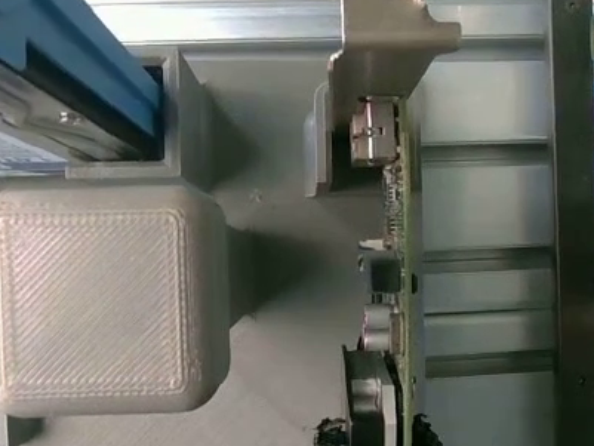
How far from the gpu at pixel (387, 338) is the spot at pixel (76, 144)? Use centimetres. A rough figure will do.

roughly 9cm

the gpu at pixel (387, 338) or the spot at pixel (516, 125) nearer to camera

the gpu at pixel (387, 338)

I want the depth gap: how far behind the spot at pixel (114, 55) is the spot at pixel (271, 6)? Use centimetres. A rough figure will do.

roughly 8cm

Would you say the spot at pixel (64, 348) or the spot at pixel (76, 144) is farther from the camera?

the spot at pixel (76, 144)

